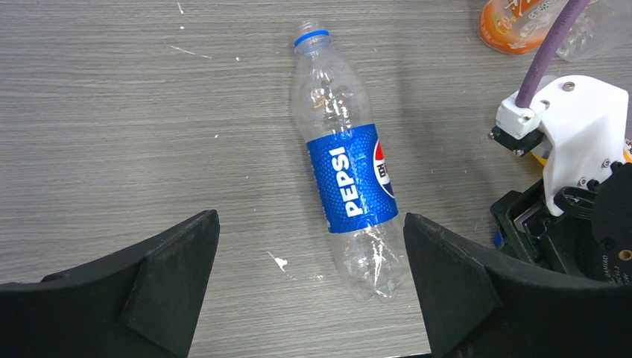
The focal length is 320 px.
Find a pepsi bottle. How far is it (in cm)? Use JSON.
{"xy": [330, 97], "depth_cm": 25.2}
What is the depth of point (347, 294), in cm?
29.8
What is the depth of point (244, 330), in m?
0.288
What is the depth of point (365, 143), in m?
0.246
